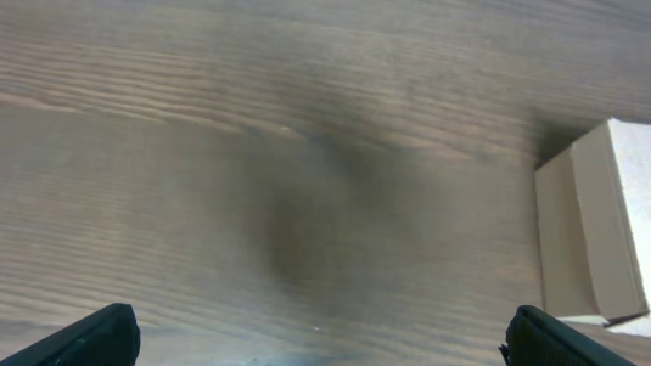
Tell me which of point column 560, row 242 and point column 649, row 156 sits nearer to the lens.

point column 649, row 156

Find the distance between point column 649, row 156 and point column 351, row 210. [millimeters]

219mm

Which is closer to the camera if you compare point column 452, row 79 and point column 207, row 322?

point column 207, row 322

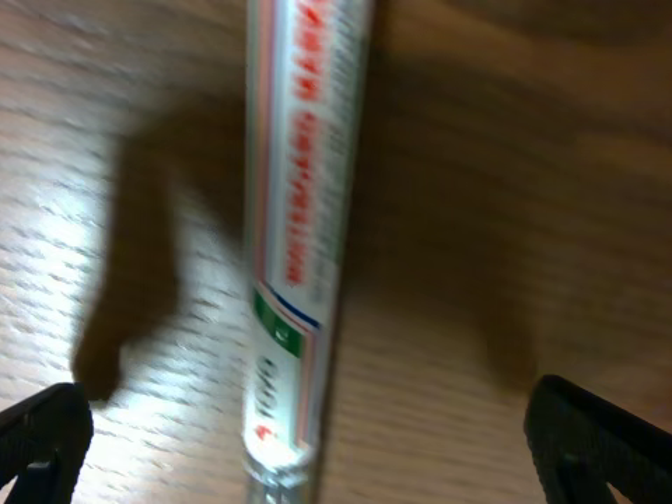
Tell me which of point column 517, row 356 and point column 167, row 49 sits nearer to the lens.

point column 167, row 49

Find the distance between point column 20, row 126 and point column 139, row 184. [millimeters]

22mm

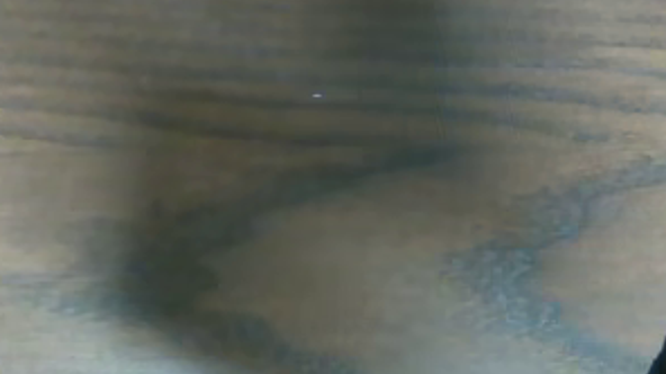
Find the distance between point column 390, row 156 and point column 192, row 1. [millimeters]

73mm

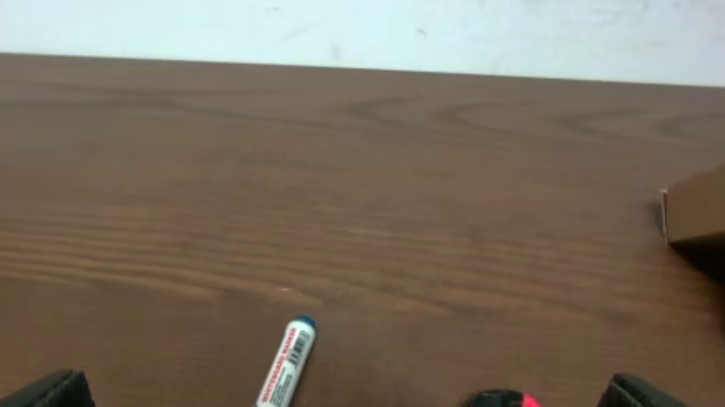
Find the distance between point column 512, row 49 and point column 660, row 35. [millimeters]

143mm

